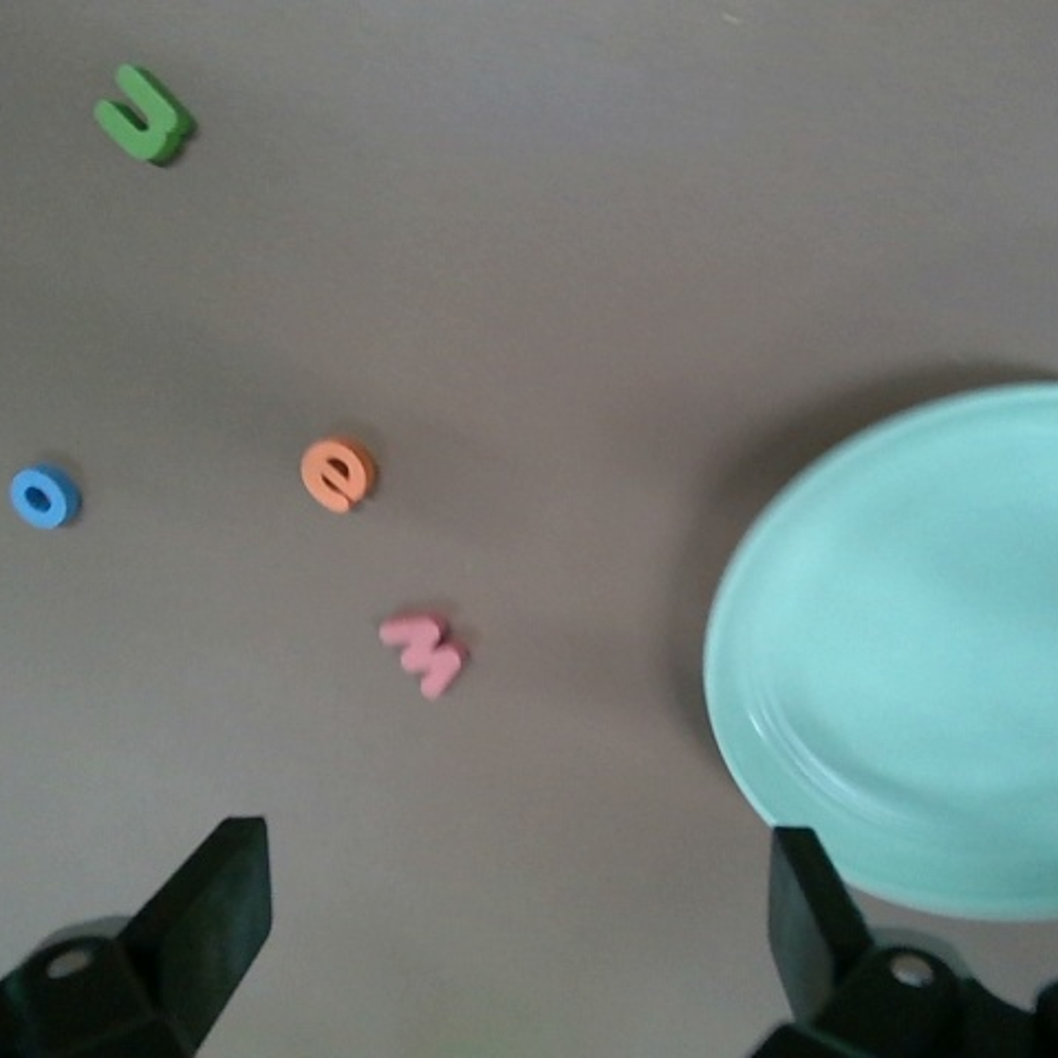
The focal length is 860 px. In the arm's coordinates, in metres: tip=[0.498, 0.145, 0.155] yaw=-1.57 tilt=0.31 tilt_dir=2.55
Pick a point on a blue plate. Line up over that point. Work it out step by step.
Blue plate: pixel (997, 638)
Spot straight below the gripper: (626, 536)
Error right in the picture ~ 0.131 m
Error up in the picture ~ -0.029 m
Picture right, in the arm's axes = (cos(yaw), sin(yaw)) = (cos(-1.57), sin(-1.57)) = (0.001, -1.000)
Picture up, in the arm's axes = (-sin(yaw), cos(yaw)) = (1.000, 0.001)
Move = error right * picture right + error up * picture up = 0.131 * (0.001, -1.000) + (-0.029) * (1.000, 0.001) = (-0.029, -0.131) m
Target = tip + move = (0.498, 0.145) + (-0.029, -0.131) = (0.469, 0.014) m
Distance to move = sqrt((-0.029)**2 + (-0.131)**2) = 0.134 m
Lined up before the move (within 0.02 m)? 0.134 >= 0.02, so no
